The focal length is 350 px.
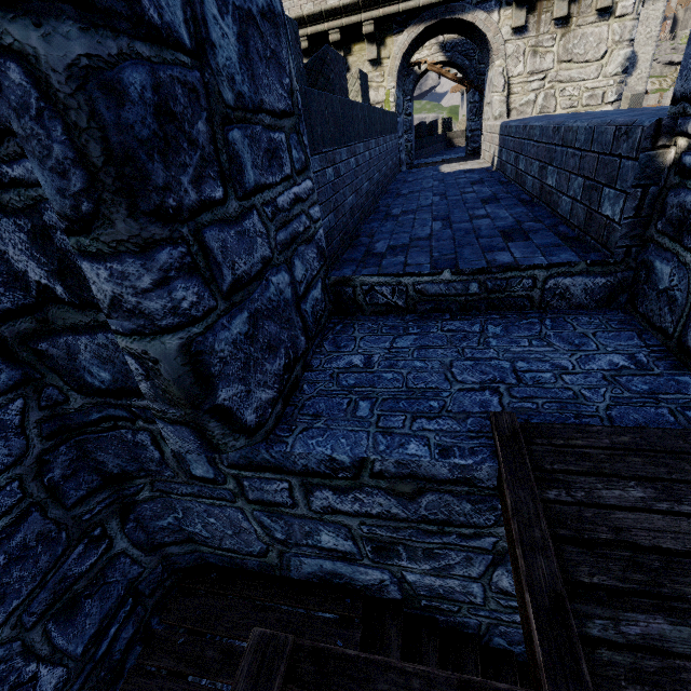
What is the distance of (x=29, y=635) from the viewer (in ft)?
7.81

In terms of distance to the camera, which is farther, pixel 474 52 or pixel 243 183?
pixel 474 52

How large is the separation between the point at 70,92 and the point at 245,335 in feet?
4.11

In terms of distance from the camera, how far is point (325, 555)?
9.66ft

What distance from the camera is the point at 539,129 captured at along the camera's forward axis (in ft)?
16.6

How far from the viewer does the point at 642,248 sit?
288 cm

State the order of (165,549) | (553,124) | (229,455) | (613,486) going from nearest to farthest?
(613,486), (229,455), (165,549), (553,124)

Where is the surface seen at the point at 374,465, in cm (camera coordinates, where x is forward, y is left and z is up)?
(220, -18, -77)

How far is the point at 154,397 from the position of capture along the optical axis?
6.18 feet

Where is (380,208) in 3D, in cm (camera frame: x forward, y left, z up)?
(658, -67, 260)

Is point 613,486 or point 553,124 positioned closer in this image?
point 613,486

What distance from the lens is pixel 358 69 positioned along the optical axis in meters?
8.55

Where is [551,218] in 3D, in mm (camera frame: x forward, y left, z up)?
(4344, -2586, 1595)

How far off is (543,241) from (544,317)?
100cm

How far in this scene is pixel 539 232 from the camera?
392 centimetres

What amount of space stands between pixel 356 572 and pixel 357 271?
2.85m

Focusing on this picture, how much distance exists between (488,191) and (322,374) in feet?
17.9

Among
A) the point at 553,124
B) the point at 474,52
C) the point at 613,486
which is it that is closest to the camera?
the point at 613,486

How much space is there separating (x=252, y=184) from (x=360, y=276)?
161cm

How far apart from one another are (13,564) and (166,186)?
2.70 metres

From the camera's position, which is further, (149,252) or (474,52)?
(474,52)

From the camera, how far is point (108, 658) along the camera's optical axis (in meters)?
2.95

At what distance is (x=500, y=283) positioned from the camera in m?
3.30
